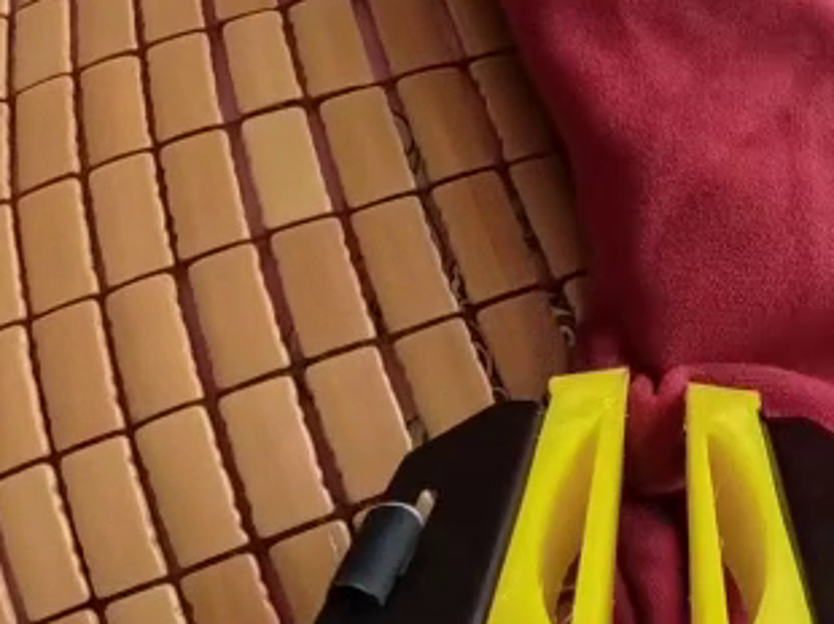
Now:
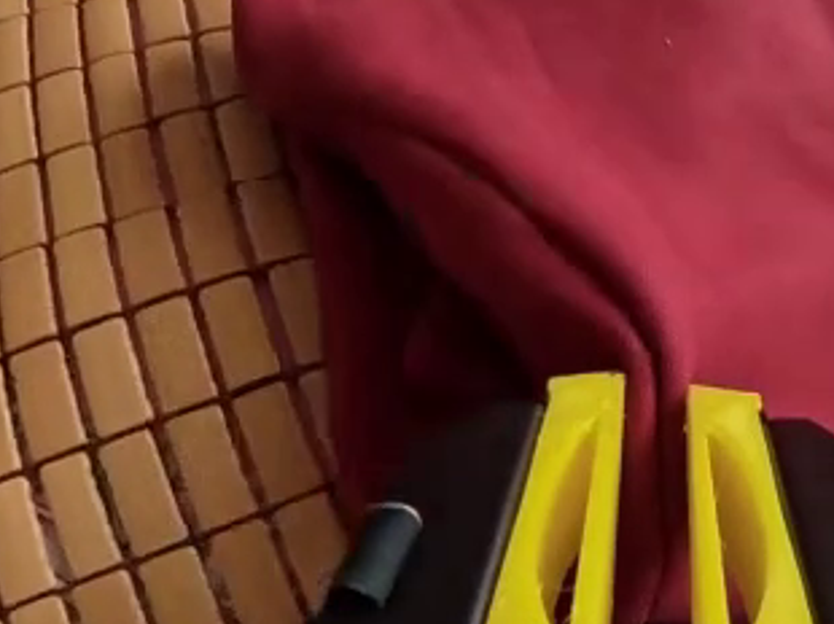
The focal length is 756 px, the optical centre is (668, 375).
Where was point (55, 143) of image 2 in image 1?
[108, 579]
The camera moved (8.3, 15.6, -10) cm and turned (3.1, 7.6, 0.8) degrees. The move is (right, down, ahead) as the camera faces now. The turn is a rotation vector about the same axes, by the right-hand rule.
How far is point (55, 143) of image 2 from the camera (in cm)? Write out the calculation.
In image 1: (108, 579)
Lens distortion: too large to triangulate
Depth ≈ 23.7 cm
